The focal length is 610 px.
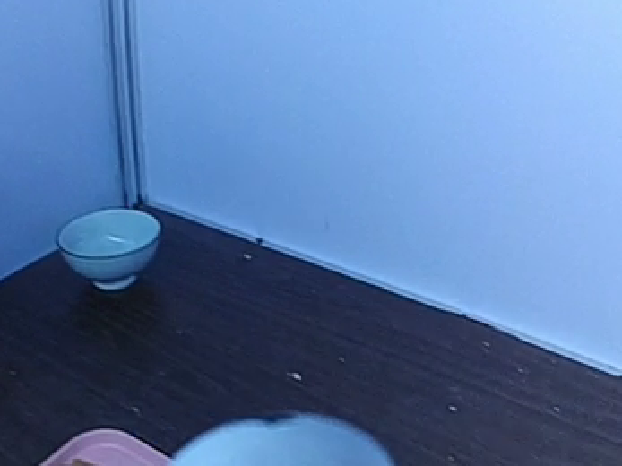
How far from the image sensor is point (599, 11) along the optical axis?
46.6 cm

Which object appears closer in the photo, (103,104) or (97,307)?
(97,307)

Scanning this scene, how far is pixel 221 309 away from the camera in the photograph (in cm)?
60.7

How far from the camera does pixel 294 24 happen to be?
0.631m

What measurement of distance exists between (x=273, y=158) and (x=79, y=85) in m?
0.272

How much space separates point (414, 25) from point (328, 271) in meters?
0.283

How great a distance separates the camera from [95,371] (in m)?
0.508

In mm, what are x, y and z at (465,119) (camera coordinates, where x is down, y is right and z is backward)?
(-111, 149, -571)

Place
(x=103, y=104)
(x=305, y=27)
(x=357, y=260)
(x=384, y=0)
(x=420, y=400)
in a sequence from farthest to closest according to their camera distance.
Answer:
(x=103, y=104) → (x=357, y=260) → (x=305, y=27) → (x=384, y=0) → (x=420, y=400)

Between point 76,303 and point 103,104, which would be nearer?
point 76,303

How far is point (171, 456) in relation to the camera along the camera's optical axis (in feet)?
1.403

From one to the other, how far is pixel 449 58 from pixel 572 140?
13.9 centimetres

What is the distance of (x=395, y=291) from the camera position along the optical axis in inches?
25.83

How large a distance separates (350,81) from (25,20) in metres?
0.381

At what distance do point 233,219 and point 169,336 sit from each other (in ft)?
0.816

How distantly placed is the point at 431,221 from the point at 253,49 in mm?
275

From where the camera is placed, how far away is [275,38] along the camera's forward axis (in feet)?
2.131

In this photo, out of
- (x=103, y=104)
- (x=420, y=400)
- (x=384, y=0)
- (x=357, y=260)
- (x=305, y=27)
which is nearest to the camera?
(x=420, y=400)

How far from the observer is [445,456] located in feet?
1.455

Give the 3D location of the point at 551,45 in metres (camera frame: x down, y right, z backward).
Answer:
(-0.171, 0.214, -0.501)

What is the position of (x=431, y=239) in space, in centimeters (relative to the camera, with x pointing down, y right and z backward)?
(0.6, 12.7, -63.7)

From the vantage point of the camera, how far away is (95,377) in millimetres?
500
